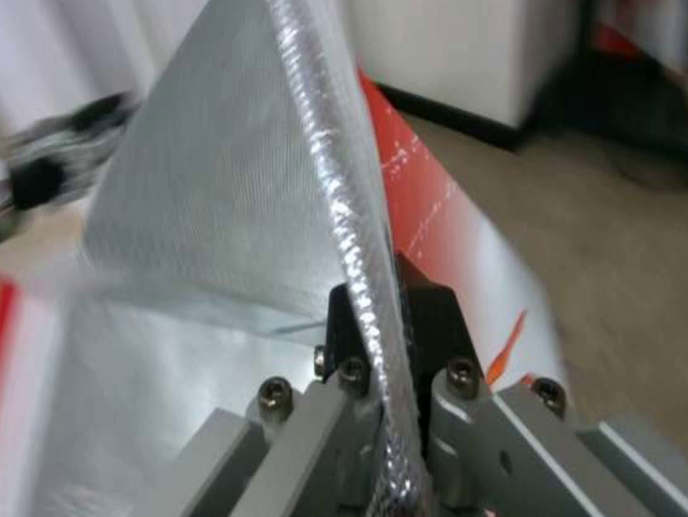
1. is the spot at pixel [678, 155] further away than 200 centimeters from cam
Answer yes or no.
no
